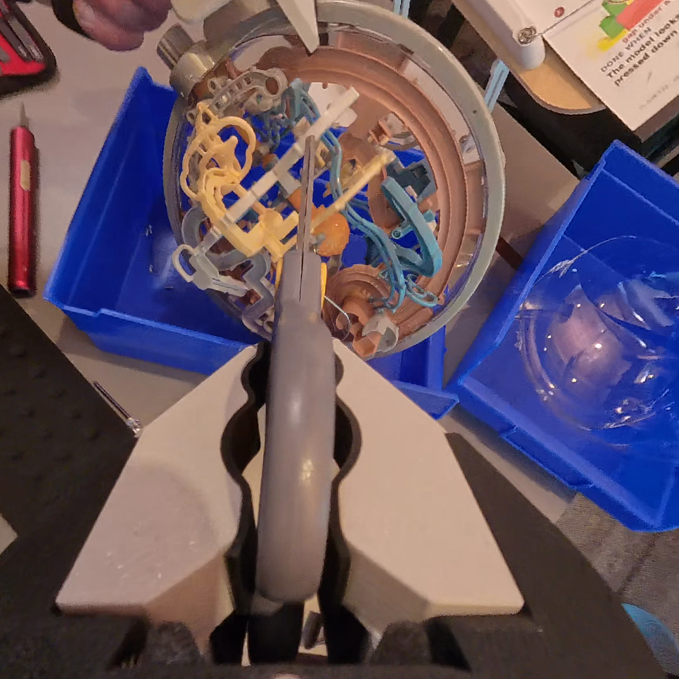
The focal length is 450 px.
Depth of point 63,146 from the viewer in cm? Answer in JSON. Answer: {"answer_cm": 42.9}
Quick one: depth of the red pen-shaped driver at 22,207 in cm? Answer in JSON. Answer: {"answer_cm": 37.3}
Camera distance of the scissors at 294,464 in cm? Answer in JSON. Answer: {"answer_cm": 7.2}
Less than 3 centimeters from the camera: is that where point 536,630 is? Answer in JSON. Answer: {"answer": false}
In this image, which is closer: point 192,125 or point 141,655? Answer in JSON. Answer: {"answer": "point 141,655"}
